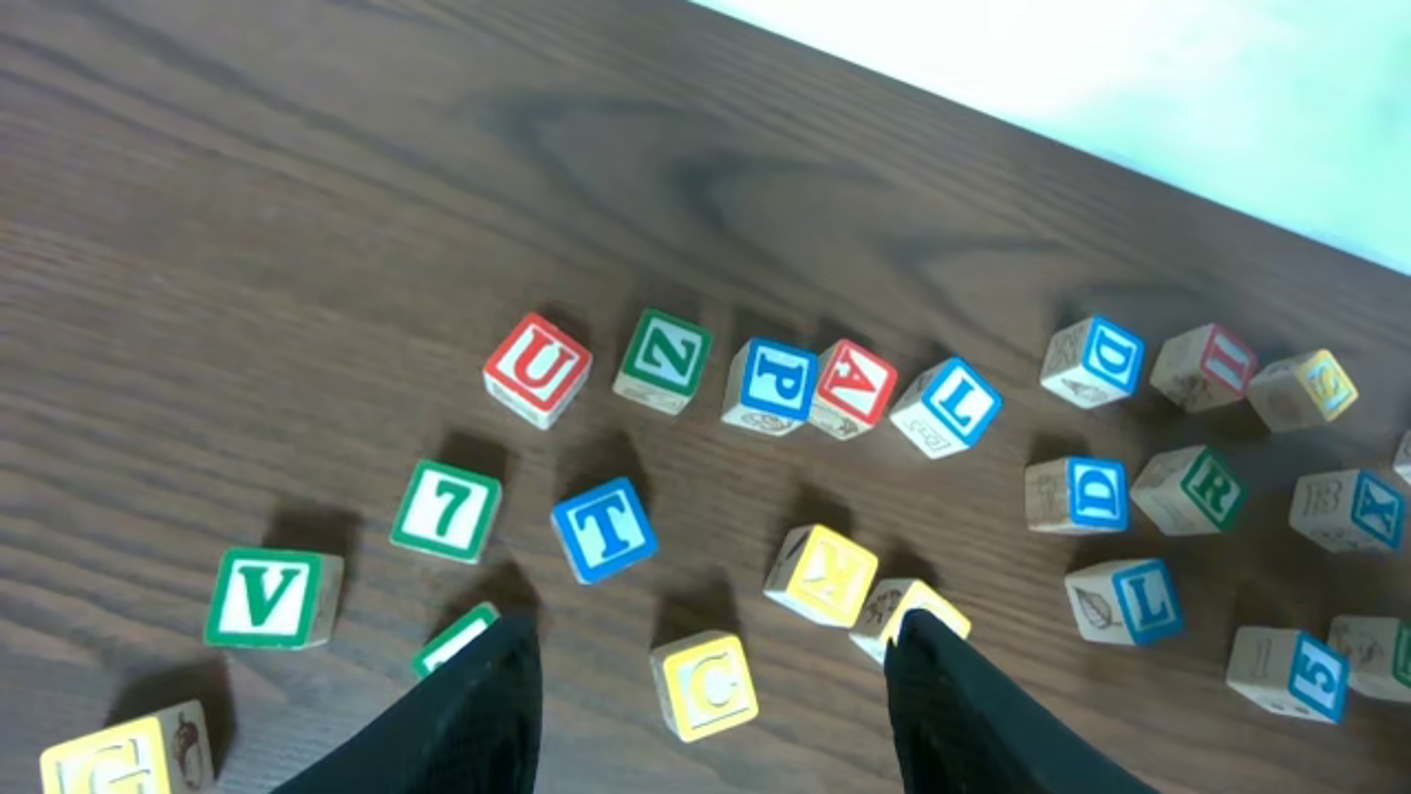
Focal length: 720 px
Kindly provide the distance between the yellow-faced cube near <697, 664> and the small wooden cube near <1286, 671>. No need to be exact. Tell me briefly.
About 11 in.
